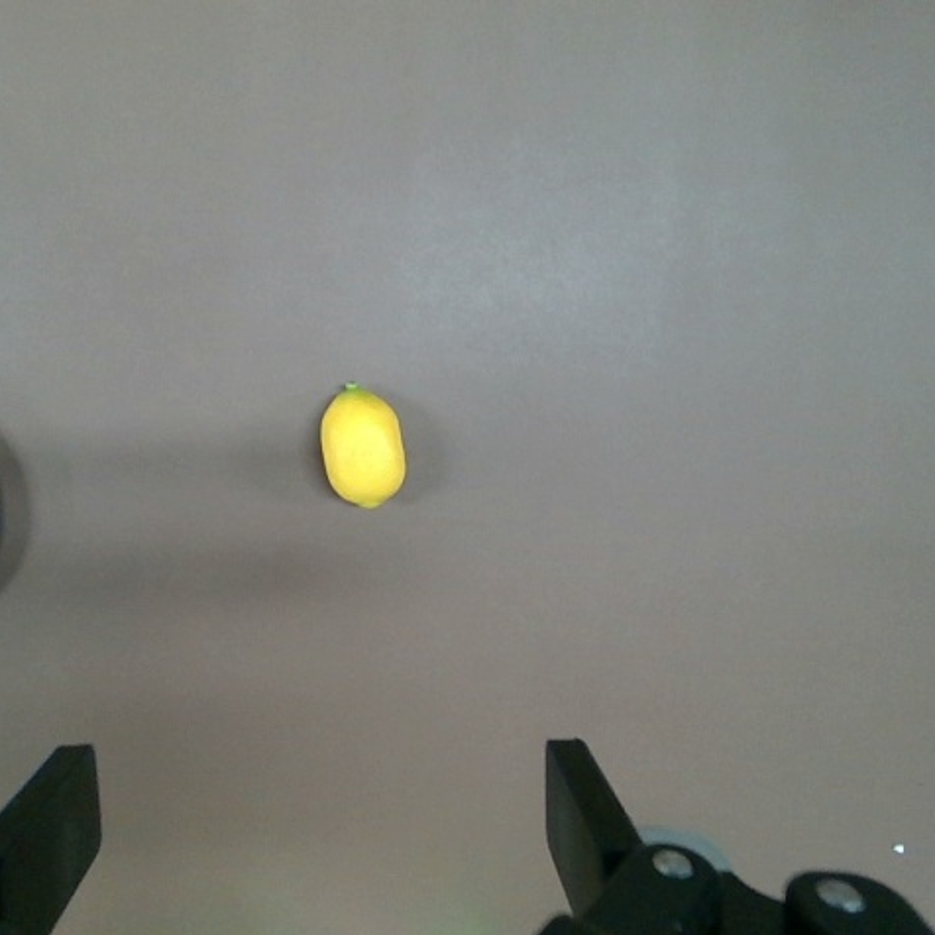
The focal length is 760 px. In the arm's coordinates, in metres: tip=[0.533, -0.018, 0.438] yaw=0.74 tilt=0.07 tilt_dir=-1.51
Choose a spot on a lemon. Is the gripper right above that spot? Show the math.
Lemon: pixel (362, 442)
Going straight down, the gripper lands at: (375, 469)
Offset right in the picture ≈ -0.009 m
Offset up in the picture ≈ 0.019 m
Picture right, in the arm's axes = (cos(yaw), sin(yaw)) = (cos(0.74), sin(0.74)) = (0.738, 0.674)
Picture up, in the arm's axes = (-sin(yaw), cos(yaw)) = (-0.674, 0.738)
Move = offset right × picture right + offset up × picture up = -0.009 × (0.738, 0.674) + 0.019 × (-0.674, 0.738) = (-0.019, 0.008) m
Goal = tip + move = (0.533, -0.018) + (-0.019, 0.008) = (0.514, -0.010) m
Length of the move = √((-0.019)² + 0.008²) = 0.021 m
Lined up (within 0.02 m)? 0.021 ≥ 0.02, so no
